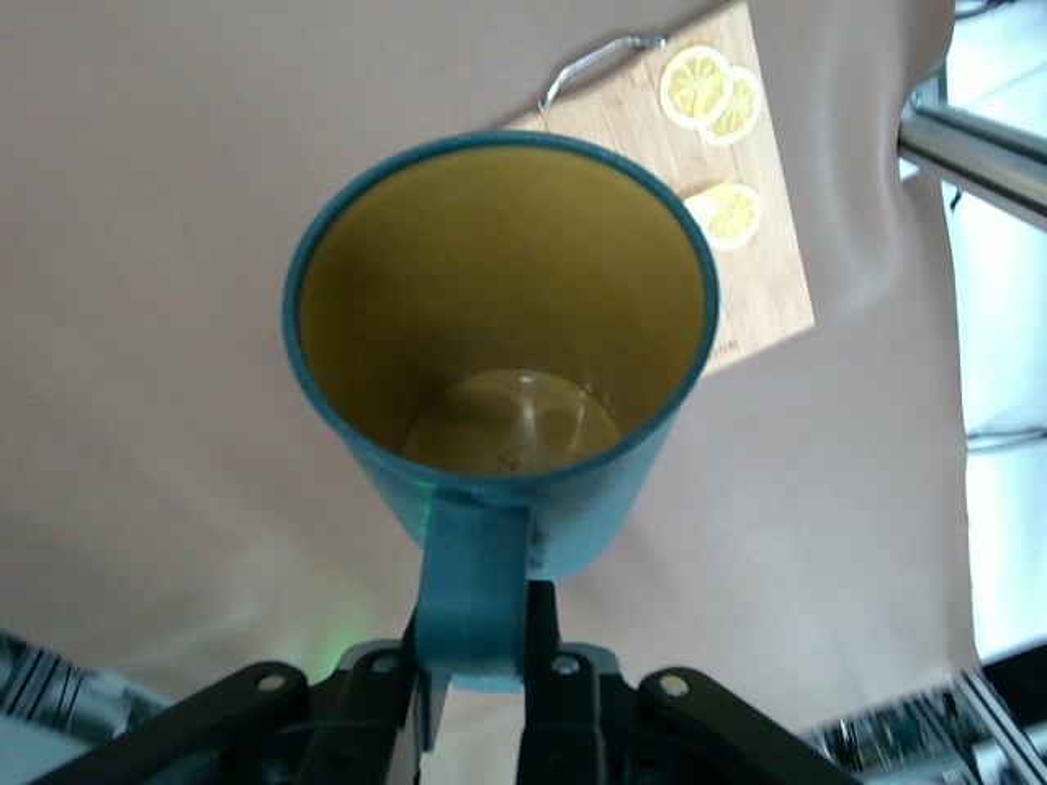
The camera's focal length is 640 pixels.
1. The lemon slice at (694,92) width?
The lemon slice at (694,92): about 2.2in.
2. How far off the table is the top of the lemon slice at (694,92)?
It reaches 0.8in.
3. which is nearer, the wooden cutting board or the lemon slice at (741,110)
The lemon slice is closer to the camera.
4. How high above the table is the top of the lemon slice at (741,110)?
It reaches 0.8in.
